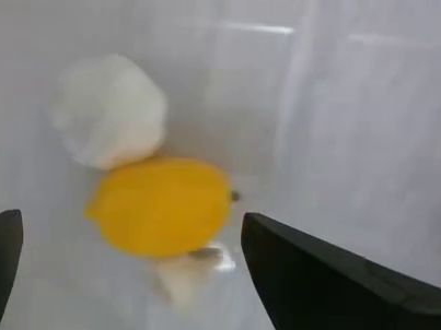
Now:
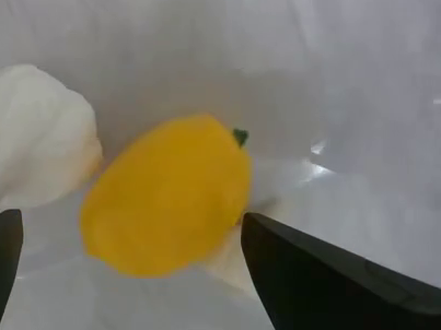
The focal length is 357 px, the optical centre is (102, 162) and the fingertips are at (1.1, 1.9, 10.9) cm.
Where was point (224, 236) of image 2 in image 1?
[184, 252]
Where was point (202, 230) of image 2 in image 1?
[176, 241]
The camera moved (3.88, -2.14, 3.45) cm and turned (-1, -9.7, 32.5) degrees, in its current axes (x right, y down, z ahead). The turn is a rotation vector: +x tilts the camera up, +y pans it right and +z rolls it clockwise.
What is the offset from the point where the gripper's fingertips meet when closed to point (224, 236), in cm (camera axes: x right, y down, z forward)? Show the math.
Same point in image 1: (184, 252)
Lens distortion: small
Without the rotation = (184, 252) rotated by (1, 9.7, -32.5) degrees = (284, 172)
Disparity in y = 172 - 236 = -64 px
Pixels from centre = 172 - 162 = 10 px
Depth = (focal length * move down - pixels from centre * move ahead) / disparity = (357 * (-2.14) - 10 * 3.45) / (-64) = (-763.98 - 34.5) / (-64) = -798.48 / (-64) = 12.5 cm
Right of the camera = (x - centre x) * depth / focal length = (224 - 102) * 12.5 / 357 = 4.3 cm
Down from the camera = (y - centre y) * depth / focal length = (236 - 162) * 12.5 / 357 = 2.6 cm
From the fingertips = (right, down, depth) - fingertips = (4.3, 2.6, 12.5) - (1.1, 1.9, 10.9) = (3.2, 0.7, 1.6) cm
Is that point where the fingertips would close? maybe
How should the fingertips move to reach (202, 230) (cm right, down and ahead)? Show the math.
Same point in image 1: (176, 241)
Lens distortion: small
Without the rotation = (176, 241) rotated by (1, 9.7, -32.5) degrees = (270, 167)
Disparity in x = 270 - 202 = 68 px
Pixels from centre = 270 - 102 = 168 px
Depth = (focal length * move right - pixels from centre * move ahead) / disparity = (357 * 3.88 - 168 * 3.45) / 68 = (1385.16 - 579.6) / 68 = 805.56 / 68 = 11.8 cm
Right of the camera = (x - centre x) * depth / focal length = (202 - 102) * 11.8 / 357 = 3.3 cm
Down from the camera = (y - centre y) * depth / focal length = (230 - 162) * 11.8 / 357 = 2.2 cm
From the fingertips = (right, down, depth) - fingertips = (3.3, 2.2, 11.8) - (1.1, 1.9, 10.9) = (2.2, 0.3, 0.9) cm
Is that point where the fingertips would close? maybe
